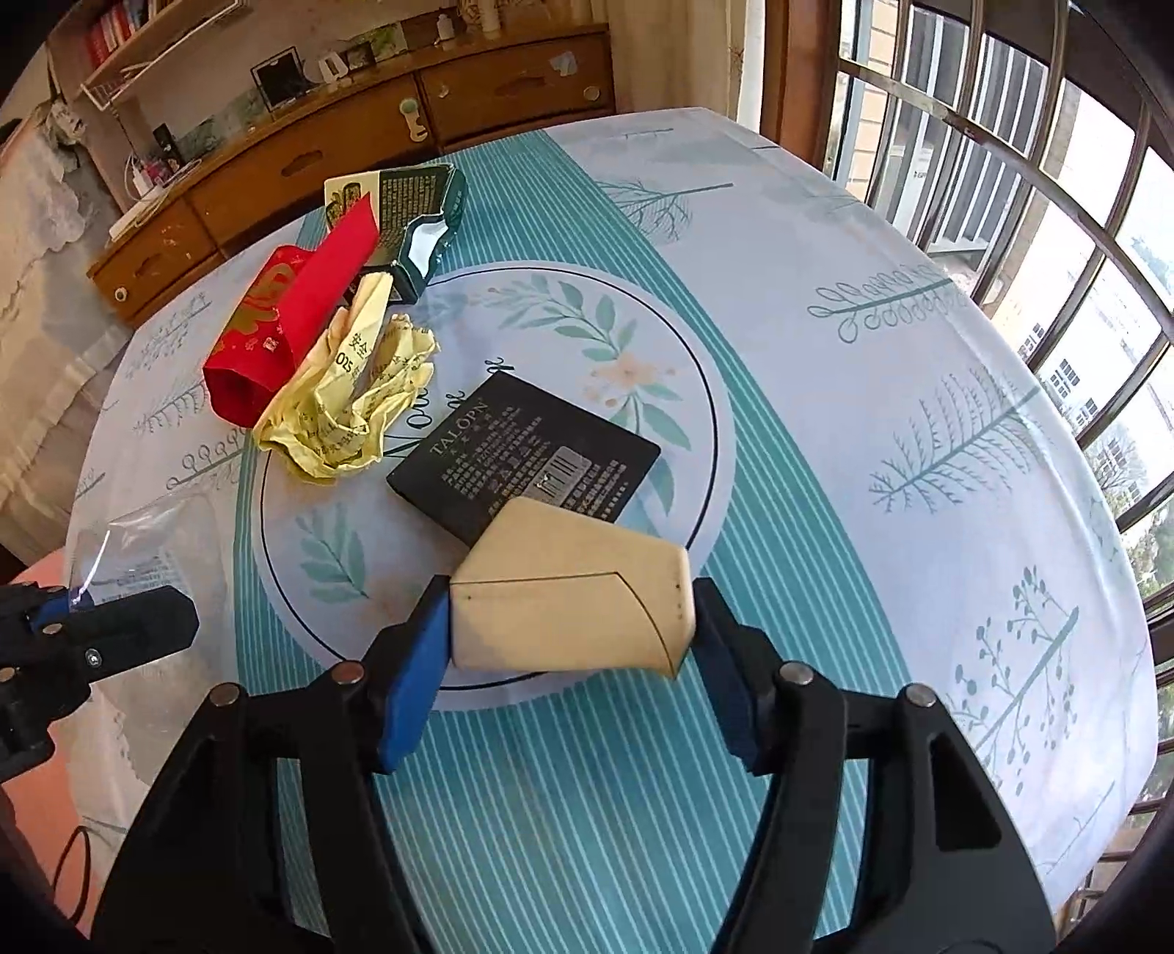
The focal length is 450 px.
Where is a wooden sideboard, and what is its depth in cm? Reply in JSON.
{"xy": [309, 162], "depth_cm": 59.1}
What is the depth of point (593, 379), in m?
0.178
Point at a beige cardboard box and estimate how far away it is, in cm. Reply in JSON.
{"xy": [573, 595], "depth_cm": 10.5}
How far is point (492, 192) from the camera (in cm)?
27.5
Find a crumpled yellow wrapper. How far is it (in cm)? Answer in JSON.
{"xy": [345, 412], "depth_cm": 14.5}
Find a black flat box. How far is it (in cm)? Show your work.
Pixel: (525, 459)
Endpoints: (469, 546), (567, 402)
Size in pixels = sqrt((567 - 469)^2 + (546 - 402)^2) = 174 px
Physical size ≈ 6.1 cm
Depth = focal length * physical size / size in pixels = 450 * 6.1 / 174 = 15.8 cm
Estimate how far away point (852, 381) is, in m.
0.163
